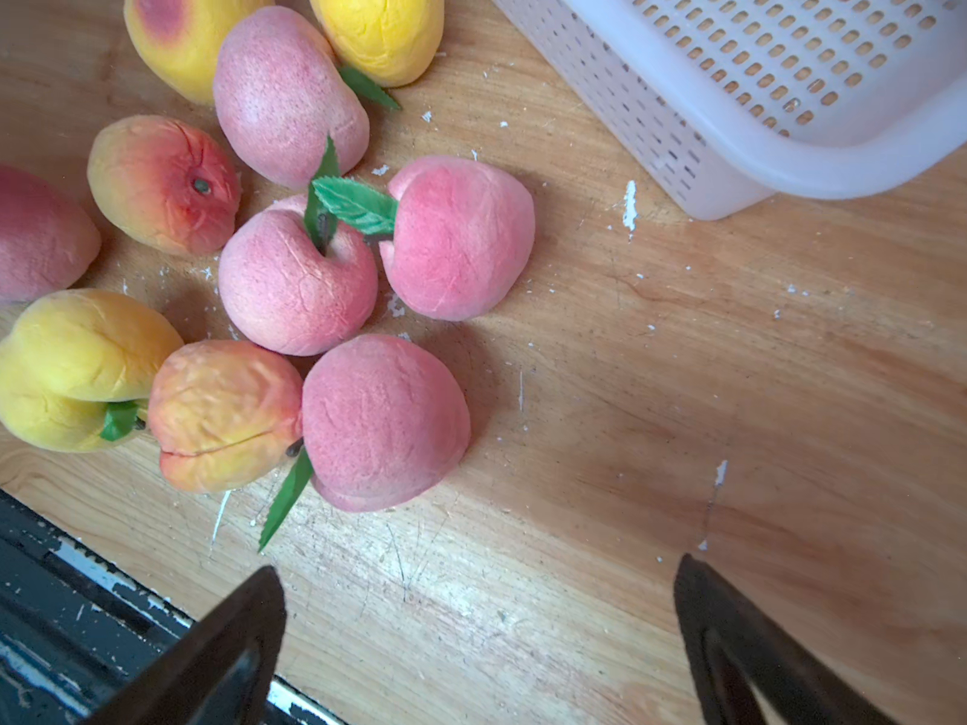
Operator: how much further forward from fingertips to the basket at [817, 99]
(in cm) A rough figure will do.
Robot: 19 cm
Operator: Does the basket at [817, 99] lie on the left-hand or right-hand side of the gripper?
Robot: Right
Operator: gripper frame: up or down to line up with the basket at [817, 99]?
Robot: Up
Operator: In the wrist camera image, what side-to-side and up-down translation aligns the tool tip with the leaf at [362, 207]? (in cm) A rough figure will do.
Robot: Left 6 cm and up 6 cm
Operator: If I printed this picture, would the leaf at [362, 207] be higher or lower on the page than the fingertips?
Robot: Higher
